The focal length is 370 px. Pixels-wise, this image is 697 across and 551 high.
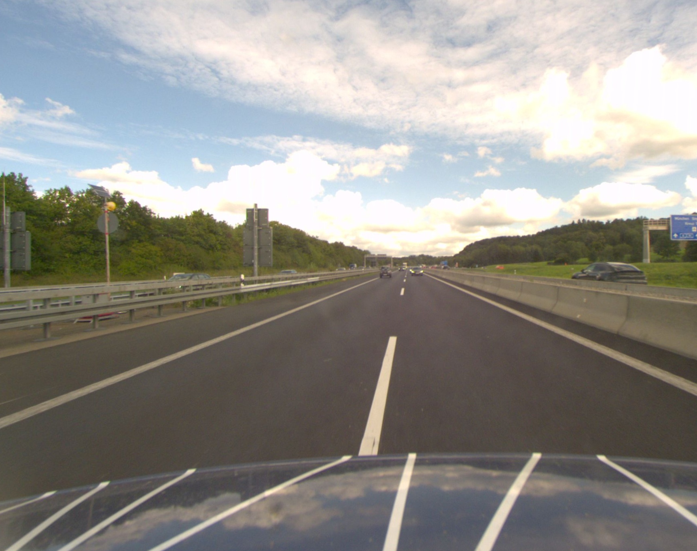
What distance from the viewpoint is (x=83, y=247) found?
2024 inches

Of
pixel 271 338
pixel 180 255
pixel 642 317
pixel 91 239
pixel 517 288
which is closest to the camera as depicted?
pixel 642 317

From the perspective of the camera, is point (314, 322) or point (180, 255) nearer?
point (314, 322)

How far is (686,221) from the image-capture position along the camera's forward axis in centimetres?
4878

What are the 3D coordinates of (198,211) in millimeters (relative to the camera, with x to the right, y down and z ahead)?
(-27386, -12174, 76558)

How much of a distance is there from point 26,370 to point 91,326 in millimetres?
3934

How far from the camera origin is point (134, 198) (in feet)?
190

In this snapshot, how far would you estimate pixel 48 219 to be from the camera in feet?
163

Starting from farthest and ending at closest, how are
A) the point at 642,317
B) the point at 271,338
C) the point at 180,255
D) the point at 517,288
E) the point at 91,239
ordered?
the point at 180,255
the point at 91,239
the point at 517,288
the point at 271,338
the point at 642,317

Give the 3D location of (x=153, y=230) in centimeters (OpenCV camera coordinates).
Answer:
(-2880, -694, 6286)

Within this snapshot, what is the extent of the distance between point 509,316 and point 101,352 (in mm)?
10279

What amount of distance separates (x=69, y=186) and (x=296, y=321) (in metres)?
56.3

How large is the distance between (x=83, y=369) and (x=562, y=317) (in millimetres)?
10617

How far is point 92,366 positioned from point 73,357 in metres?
1.27

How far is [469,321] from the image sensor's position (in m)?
10.2

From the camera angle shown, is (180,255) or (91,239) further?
(180,255)

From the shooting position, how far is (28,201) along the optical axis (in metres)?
47.4

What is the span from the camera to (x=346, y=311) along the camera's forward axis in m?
14.0

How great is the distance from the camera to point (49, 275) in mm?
47444

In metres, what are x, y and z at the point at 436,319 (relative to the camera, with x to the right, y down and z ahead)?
(2.79, 1.35, 11.02)

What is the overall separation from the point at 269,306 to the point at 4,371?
394 inches

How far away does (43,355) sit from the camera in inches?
360

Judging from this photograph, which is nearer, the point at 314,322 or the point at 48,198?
the point at 314,322
